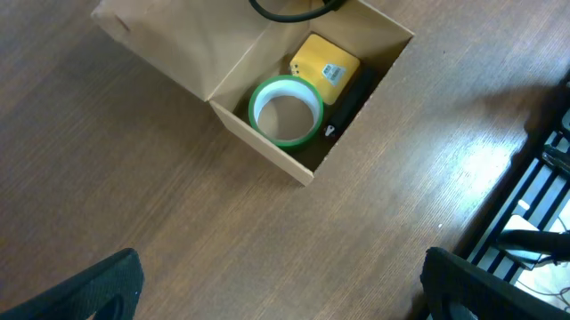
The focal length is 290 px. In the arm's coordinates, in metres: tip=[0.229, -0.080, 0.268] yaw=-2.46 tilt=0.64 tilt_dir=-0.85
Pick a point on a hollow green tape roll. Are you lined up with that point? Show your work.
Hollow green tape roll: at (283, 85)
Where the gripper would land, going straight down: (291, 226)
Gap right in the image ≈ -0.010 m
Gap up in the image ≈ 0.178 m
Image right, in the arm's axes = (cos(yaw), sin(yaw)) = (cos(-2.46), sin(-2.46)) = (-0.777, -0.630)
Image up, in the arm's axes = (-sin(yaw), cos(yaw)) = (0.630, -0.777)
Move = gap right × image right + gap up × image up = -0.010 × (-0.777, -0.630) + 0.178 × (0.630, -0.777) = (0.120, -0.132) m
Target = tip + move = (0.229, -0.080) + (0.120, -0.132) = (0.349, -0.212) m
Distance to move = √(0.120² + (-0.132)²) = 0.178 m
Lined up (within 0.02 m)? 0.178 ≥ 0.02, so no
